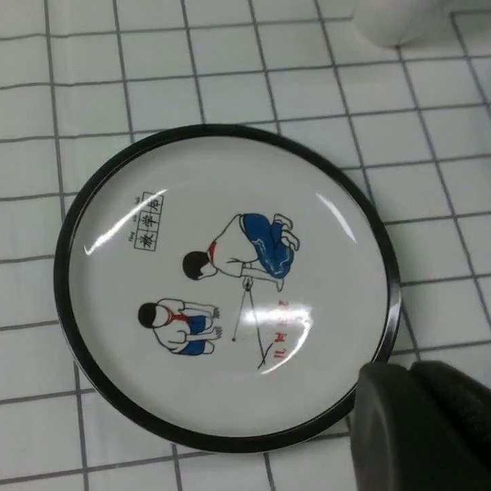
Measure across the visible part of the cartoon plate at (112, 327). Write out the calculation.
True span ≈ 18.6 cm
Opposite edges: (129, 418), (320, 156)
Span in the image = √((320 - 129)² + (418 - 156)²) = 324 px
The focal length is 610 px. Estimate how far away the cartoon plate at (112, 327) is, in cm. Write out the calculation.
Distance = focal length × true span / span in the image = 610 × 18.6 / 324 = 35.0 cm
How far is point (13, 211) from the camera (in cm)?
36.7
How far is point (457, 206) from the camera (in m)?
0.383
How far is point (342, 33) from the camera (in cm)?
42.9
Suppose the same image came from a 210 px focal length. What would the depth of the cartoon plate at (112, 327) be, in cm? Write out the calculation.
Distance = focal length × true span / span in the image = 210 × 18.6 / 324 = 12.1 cm
